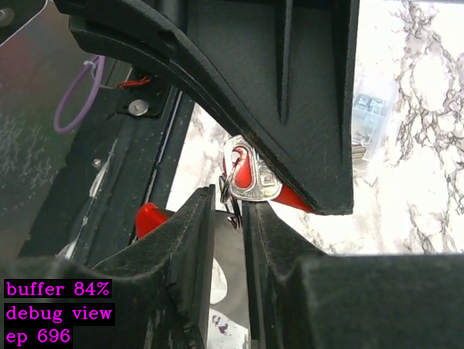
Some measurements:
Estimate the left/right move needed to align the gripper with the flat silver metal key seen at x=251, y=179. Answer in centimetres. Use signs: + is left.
-0.9
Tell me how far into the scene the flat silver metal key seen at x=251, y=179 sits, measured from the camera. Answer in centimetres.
12.2
